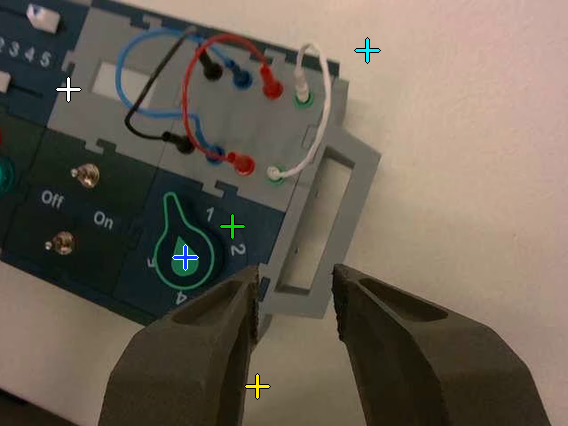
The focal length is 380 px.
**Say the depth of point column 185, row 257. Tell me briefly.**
Depth: 24 centimetres.

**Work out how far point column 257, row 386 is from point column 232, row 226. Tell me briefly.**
Roughly 16 centimetres in a straight line.

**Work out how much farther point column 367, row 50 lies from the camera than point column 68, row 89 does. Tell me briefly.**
6 centimetres behind.

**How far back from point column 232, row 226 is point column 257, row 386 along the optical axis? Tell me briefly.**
Looks like 7 centimetres.

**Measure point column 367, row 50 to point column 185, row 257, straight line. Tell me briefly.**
Best guess: 25 centimetres.

